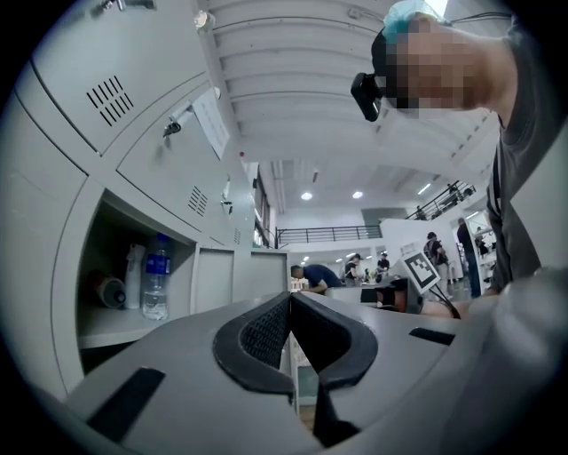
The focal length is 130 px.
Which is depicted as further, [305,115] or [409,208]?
[409,208]

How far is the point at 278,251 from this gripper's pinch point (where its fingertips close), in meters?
0.272

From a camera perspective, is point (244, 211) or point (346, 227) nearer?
point (244, 211)

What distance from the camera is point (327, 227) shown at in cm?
668.1

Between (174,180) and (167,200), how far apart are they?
0.048 metres

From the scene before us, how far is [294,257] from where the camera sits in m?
6.691

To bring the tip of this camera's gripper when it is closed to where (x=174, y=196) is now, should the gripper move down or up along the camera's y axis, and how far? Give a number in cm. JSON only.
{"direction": "up", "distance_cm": 11.7}

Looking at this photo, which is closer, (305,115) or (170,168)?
(170,168)

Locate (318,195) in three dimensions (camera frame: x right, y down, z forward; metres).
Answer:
(1.391, -1.455, 5.938)

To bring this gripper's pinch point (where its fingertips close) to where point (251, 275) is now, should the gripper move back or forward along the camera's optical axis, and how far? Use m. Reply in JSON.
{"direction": "forward", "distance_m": 0.231}

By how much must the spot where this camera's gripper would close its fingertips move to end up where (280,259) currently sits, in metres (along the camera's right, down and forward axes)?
(-0.027, 0.039, 0.272)

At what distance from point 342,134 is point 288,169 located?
3.429 m

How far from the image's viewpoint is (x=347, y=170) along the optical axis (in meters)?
4.621

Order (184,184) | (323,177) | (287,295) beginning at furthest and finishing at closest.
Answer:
(323,177)
(184,184)
(287,295)

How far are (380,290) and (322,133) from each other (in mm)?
1813

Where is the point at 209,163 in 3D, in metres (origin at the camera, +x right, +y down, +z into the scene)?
(-0.238, -0.197, 0.358)

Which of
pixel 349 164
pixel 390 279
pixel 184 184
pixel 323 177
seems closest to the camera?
pixel 390 279

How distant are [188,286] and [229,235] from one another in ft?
0.810

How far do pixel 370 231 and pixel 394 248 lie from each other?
147.5cm

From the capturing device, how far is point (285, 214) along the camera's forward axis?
705.8cm

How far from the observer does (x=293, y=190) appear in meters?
5.671

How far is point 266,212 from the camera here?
586.5cm

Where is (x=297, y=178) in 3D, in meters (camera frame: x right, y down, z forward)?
(0.400, -1.907, 5.061)

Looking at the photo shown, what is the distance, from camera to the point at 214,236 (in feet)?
1.283

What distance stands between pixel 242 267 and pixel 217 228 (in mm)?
173

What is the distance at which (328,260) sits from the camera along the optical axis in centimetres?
641.8

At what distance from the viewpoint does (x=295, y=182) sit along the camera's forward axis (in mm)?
5255
